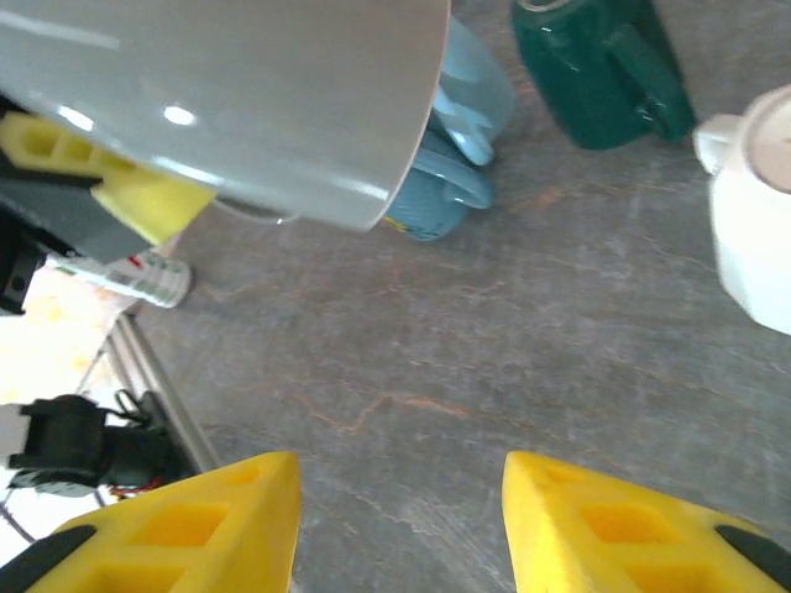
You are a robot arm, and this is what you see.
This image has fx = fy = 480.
Relative to the dark green mug near (597, 56), is steering to the left a move toward or away from it? Answer: away from
Would the dark green mug near (597, 56) lead if the dark green mug near (597, 56) and the white mug near (289, 105) got reeled in toward the camera together? Answer: no
To decrease the gap between the white mug near (289, 105) and the dark green mug near (597, 56) by moving only the white mug near (289, 105), do I sweep it right or left in the image? Answer: right
